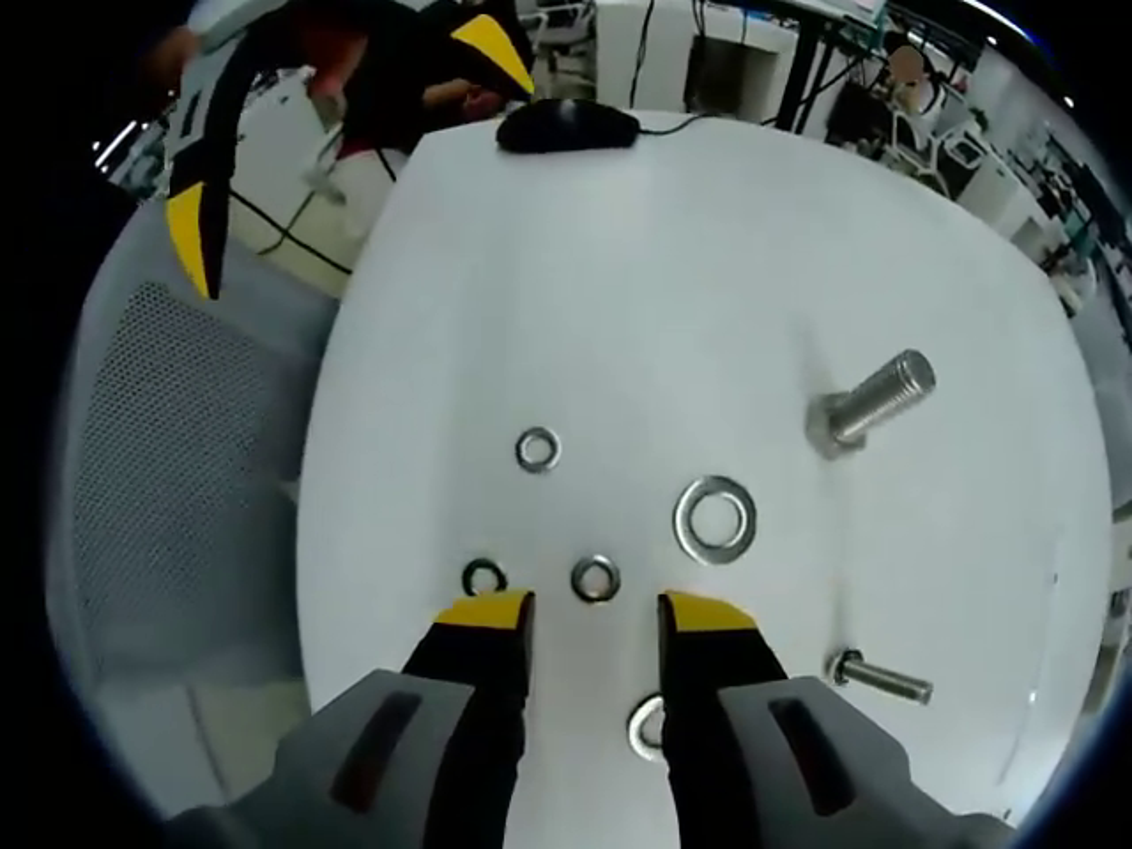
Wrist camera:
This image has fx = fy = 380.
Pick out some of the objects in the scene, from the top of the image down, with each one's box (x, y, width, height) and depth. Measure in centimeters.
1. black computer mouse: [497, 99, 143, 55]; 20.6 cm
2. metal bolt: [807, 350, 129, 108]; 13.2 cm
3. metal washer: [515, 426, 46, 48]; 15.3 cm
4. metal washer: [672, 476, 85, 90]; 14.3 cm
5. metal washer: [626, 693, 39, 69]; 11.5 cm

